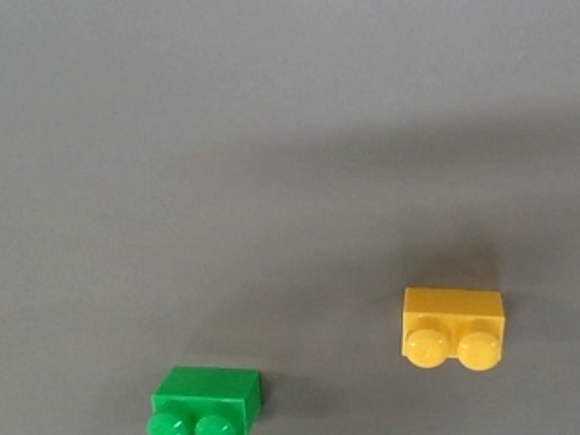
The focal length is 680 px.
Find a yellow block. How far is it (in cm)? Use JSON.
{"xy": [452, 325], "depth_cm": 41.8}
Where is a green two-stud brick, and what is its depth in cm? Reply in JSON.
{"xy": [207, 406], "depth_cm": 44.1}
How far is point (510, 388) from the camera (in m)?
0.468
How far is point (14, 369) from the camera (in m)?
0.484
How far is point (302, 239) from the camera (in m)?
0.443
